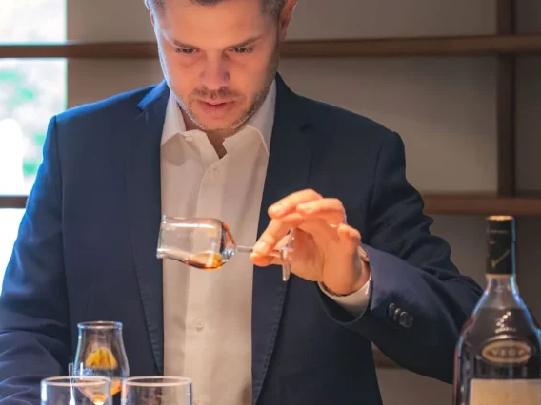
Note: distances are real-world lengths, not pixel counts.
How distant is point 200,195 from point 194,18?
13.9 inches

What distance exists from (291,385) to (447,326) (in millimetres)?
328

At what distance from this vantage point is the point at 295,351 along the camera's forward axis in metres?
1.99

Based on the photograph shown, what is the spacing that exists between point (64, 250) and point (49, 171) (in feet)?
0.51

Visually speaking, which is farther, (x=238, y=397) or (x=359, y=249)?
(x=238, y=397)

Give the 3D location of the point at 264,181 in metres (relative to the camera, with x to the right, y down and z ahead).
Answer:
(-0.01, -0.04, 2.06)

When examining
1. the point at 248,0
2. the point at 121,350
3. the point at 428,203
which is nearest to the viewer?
the point at 121,350

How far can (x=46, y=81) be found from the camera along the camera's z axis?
3362mm

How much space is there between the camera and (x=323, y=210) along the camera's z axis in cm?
146

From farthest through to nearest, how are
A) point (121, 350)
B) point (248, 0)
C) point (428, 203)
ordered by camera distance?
point (428, 203)
point (248, 0)
point (121, 350)

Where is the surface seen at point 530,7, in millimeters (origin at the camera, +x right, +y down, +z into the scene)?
(687, -517, 3154)

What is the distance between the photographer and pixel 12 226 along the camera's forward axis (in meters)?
3.35

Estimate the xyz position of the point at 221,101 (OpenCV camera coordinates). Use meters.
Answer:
(-0.08, -0.16, 1.88)

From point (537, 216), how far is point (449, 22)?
1.85 feet

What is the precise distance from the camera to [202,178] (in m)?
2.08

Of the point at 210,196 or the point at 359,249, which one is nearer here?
the point at 359,249

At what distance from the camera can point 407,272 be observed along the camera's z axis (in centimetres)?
172

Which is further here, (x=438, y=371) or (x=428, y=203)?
(x=428, y=203)

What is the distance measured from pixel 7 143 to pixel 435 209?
127cm

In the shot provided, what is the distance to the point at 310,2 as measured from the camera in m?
3.22

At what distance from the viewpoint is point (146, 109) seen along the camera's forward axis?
2.13 metres

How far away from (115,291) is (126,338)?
0.08 m

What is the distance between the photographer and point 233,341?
6.58 feet
